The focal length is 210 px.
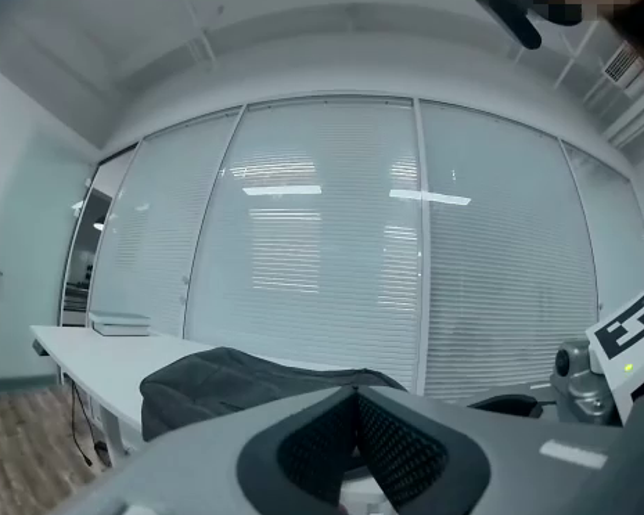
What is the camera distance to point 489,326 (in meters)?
0.68

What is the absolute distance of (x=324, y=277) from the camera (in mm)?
885

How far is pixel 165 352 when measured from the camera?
2.132 feet

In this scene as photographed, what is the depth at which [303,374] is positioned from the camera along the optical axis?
0.47 m

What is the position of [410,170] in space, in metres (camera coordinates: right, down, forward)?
(0.433, -0.450, 0.968)

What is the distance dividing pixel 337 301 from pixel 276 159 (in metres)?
0.83

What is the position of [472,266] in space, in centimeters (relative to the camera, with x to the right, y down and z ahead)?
(65.8, 2.4, 77.0)

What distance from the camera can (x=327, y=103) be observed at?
1218mm

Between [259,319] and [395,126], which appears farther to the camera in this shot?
[395,126]

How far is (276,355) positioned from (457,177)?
47.89 inches

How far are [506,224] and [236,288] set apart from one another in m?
1.34

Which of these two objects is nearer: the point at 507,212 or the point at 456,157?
the point at 507,212

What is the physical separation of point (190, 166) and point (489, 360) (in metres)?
1.97

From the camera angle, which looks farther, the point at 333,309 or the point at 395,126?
the point at 395,126

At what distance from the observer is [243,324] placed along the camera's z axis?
889 mm

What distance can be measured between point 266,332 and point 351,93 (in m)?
1.47

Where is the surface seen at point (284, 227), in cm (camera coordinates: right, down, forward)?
(-17.5, -14.0, 98.6)

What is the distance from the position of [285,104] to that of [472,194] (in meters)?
1.28

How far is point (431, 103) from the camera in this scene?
3.591 ft

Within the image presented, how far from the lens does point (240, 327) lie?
0.89m

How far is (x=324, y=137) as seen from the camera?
1119 mm
